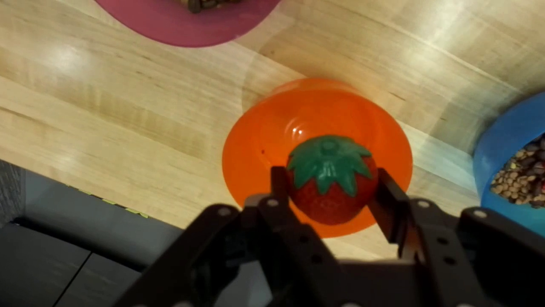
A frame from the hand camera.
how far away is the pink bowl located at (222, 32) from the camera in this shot Looks like 17.4 centimeters.
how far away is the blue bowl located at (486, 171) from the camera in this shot Looks like 19.5 centimeters.
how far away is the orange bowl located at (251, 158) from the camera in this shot Looks like 24.3 centimeters.
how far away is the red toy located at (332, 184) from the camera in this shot Looks like 13.6 centimeters.
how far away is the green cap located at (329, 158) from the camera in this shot Looks like 13.9 centimeters.
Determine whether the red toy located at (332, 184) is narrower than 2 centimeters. No
